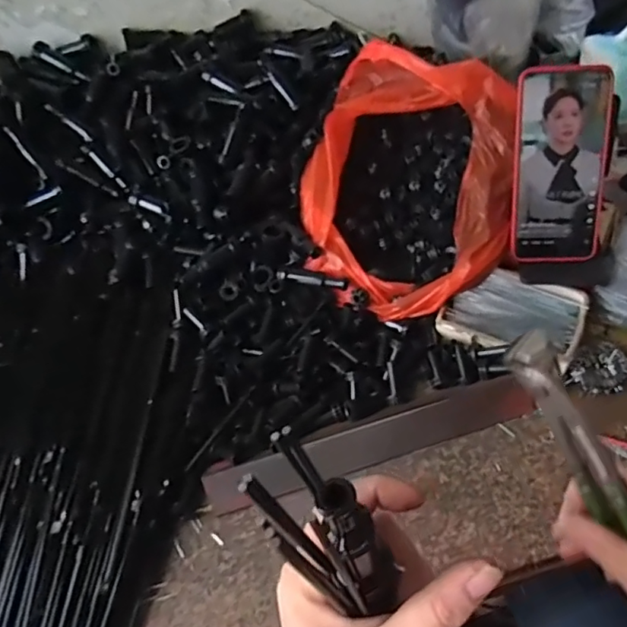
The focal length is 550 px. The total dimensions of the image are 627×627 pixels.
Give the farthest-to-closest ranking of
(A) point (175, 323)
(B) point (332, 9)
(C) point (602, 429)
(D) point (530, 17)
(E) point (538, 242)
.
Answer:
(B) point (332, 9)
(D) point (530, 17)
(A) point (175, 323)
(E) point (538, 242)
(C) point (602, 429)

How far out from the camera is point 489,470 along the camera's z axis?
1.461 feet

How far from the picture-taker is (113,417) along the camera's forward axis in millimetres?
500

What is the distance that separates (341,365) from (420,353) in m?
0.074

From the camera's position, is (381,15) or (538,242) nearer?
(538,242)

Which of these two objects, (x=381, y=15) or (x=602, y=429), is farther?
(x=381, y=15)

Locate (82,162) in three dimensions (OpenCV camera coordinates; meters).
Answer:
(-0.249, -0.166, 0.673)

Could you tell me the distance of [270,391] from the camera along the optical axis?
50.9cm

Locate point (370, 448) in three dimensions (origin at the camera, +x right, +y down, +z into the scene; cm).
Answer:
(5.4, 12.1, 48.5)

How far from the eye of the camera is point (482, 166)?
1.669 ft

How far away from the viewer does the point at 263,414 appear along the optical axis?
0.500 m

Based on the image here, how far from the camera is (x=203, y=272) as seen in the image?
0.557m

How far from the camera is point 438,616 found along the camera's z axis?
0.667ft

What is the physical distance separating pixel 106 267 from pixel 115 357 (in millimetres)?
102

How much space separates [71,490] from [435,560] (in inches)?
11.42

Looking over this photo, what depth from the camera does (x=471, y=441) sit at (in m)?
0.463

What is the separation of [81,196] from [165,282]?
0.165 meters

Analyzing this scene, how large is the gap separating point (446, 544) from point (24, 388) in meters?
0.379

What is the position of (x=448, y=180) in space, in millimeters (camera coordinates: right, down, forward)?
(139, -133, 547)

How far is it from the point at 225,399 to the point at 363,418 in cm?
12.6

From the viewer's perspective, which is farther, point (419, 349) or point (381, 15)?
point (381, 15)

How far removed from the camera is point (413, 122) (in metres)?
0.582

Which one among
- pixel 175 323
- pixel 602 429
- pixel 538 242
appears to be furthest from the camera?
pixel 175 323
